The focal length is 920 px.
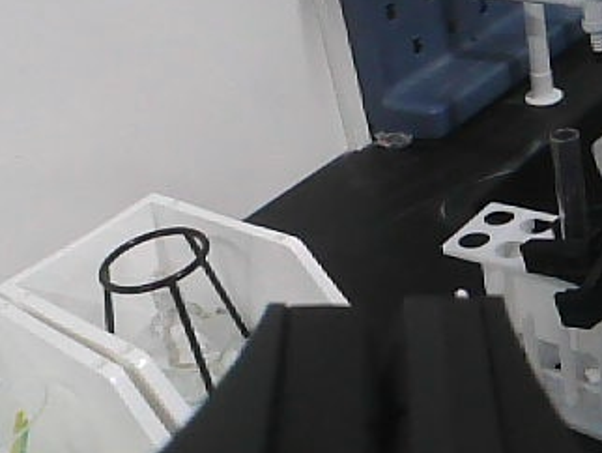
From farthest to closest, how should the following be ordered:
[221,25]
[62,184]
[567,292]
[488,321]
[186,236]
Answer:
[221,25] → [62,184] → [186,236] → [567,292] → [488,321]

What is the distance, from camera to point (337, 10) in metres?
1.003

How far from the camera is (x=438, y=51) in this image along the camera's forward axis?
111.3cm

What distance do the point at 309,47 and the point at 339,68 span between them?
0.154 ft

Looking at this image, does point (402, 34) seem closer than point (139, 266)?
No

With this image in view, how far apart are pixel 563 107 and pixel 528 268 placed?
48.7 cm

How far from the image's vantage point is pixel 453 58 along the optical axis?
1.117m

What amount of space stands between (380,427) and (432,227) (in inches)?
31.50

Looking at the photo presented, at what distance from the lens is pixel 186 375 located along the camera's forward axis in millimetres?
705

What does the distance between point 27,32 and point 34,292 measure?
0.710ft

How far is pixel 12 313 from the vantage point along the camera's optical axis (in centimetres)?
71.7

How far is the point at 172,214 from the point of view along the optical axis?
807 mm

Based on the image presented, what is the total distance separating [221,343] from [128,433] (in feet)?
0.479

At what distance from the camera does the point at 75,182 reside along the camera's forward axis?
85.2 centimetres

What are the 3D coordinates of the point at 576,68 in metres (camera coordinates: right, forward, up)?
(0.347, 1.123, 0.197)

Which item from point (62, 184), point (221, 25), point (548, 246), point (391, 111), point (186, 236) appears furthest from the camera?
point (391, 111)

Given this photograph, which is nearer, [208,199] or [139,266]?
[139,266]

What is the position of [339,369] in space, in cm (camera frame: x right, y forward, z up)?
(0.5, 11.7, -1.8)

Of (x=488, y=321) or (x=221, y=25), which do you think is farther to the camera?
(x=221, y=25)

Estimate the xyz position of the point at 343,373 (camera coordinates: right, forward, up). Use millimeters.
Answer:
(5, 116, -18)

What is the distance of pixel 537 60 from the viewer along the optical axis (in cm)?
104.2

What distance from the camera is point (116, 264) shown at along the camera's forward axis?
2.397 feet

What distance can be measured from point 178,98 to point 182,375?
308 mm
